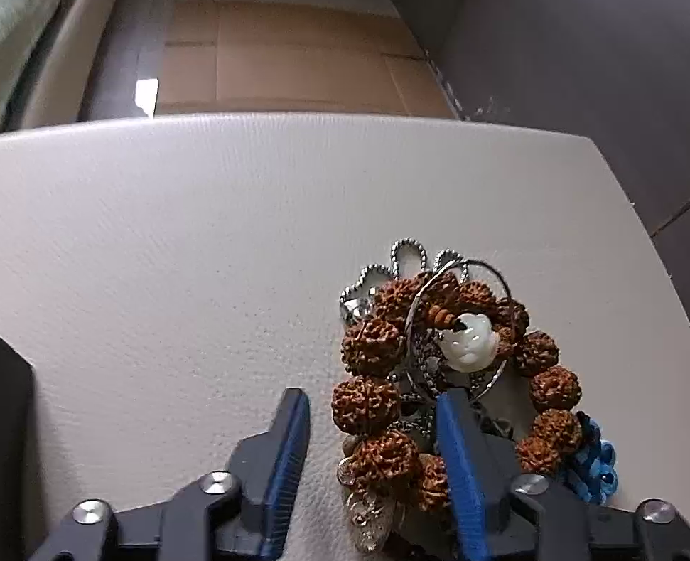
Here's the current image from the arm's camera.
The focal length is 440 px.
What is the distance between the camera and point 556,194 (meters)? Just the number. 0.220
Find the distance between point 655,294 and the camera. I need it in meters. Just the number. 0.206
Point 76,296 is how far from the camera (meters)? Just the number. 0.132
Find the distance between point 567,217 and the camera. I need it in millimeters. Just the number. 214
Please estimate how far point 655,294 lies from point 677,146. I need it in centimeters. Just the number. 43.4
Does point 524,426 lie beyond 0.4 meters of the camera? Nope.
